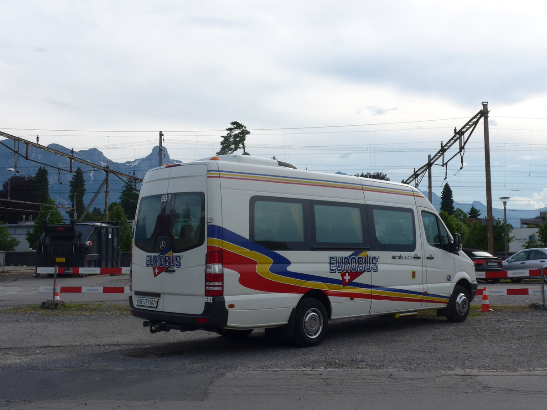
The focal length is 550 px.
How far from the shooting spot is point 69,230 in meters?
23.9

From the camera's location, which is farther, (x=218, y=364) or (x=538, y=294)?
(x=538, y=294)

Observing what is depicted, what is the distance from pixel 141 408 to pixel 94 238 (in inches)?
809

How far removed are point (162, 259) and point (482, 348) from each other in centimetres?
490

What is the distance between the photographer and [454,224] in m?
52.9

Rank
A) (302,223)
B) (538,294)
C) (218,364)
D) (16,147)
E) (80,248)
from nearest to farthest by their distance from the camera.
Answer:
(218,364) < (302,223) < (538,294) < (80,248) < (16,147)

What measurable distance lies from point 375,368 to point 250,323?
69.3 inches

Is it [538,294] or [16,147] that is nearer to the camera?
[538,294]

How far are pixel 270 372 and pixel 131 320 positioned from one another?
5565 millimetres

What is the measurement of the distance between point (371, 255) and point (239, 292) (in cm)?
296

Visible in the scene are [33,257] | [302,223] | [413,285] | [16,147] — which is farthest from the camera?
[33,257]

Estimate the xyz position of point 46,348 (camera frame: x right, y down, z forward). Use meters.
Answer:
(-3.48, 2.21, 8.50)

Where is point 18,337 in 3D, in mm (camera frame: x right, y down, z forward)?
(-4380, 2274, 9508)

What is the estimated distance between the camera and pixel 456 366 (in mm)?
7043

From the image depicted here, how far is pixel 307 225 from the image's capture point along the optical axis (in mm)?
8523

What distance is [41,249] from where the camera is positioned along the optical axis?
24.1 m

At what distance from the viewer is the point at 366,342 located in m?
8.93

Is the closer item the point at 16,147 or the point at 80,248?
the point at 80,248

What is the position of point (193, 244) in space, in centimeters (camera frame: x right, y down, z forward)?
(-108, 53, 748)

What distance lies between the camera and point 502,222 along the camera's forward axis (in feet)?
186

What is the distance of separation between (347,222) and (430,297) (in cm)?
265

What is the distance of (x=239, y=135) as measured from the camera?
165 feet

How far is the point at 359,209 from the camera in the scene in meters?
9.47
